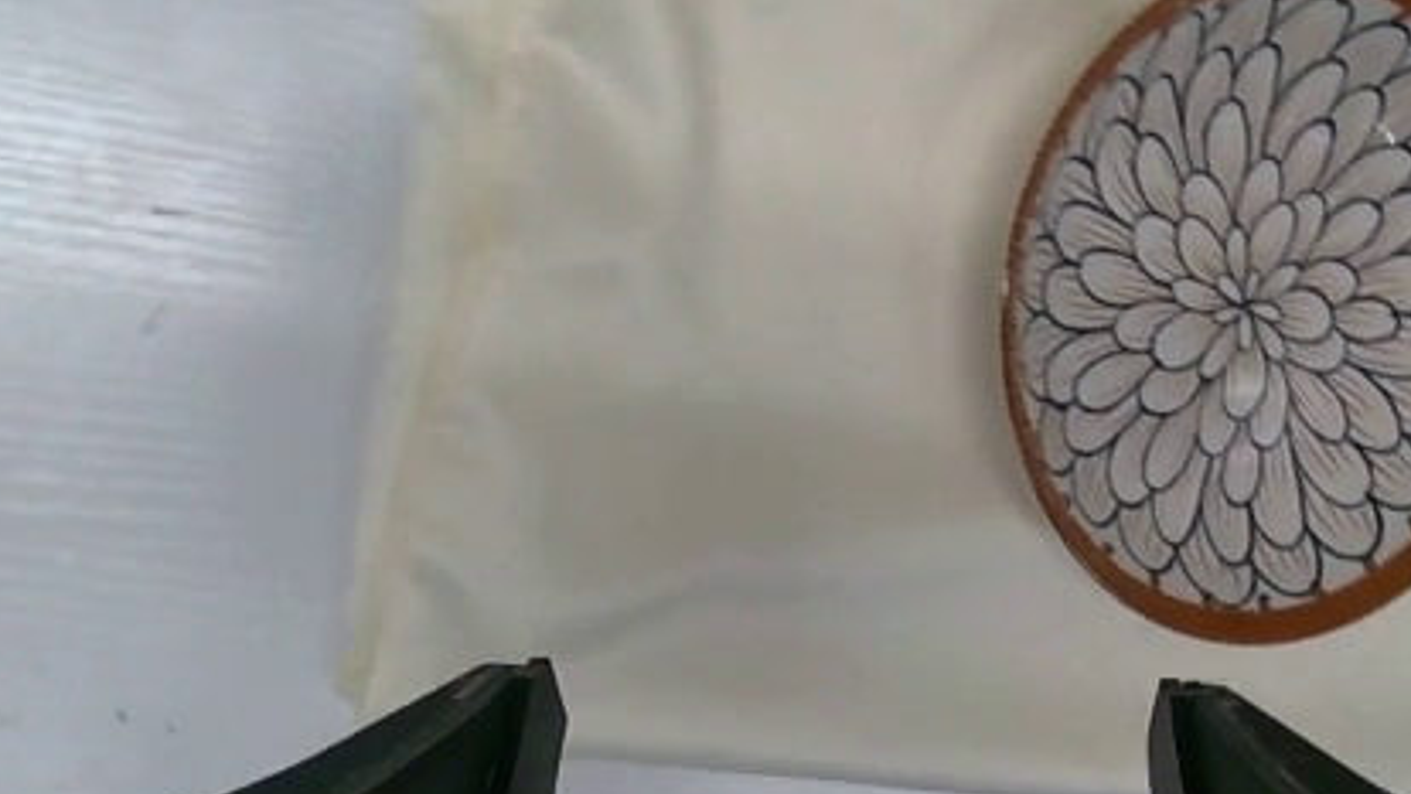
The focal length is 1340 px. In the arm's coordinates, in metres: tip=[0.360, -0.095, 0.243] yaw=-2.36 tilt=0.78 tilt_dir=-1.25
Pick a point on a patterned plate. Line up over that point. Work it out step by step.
Patterned plate: at (1283, 267)
Going straight down, the gripper lands at: (532, 460)
Error right in the picture ≈ 0.233 m
Error up in the picture ≈ 0.052 m
Picture right, in the arm's axes = (cos(yaw), sin(yaw)) = (cos(-2.36), sin(-2.36)) = (-0.710, -0.704)
Picture up, in the arm's axes = (-sin(yaw), cos(yaw)) = (0.704, -0.710)
Move = error right × picture right + error up × picture up = 0.233 × (-0.710, -0.704) + 0.052 × (0.704, -0.710) = (-0.129, -0.201) m
Goal = tip + move = (0.360, -0.095) + (-0.129, -0.201) = (0.231, -0.296) m
Distance to move = √((-0.129)² + (-0.201)²) = 0.239 m
Already lined up (within 0.02 m)? 0.239 ≥ 0.02, so no
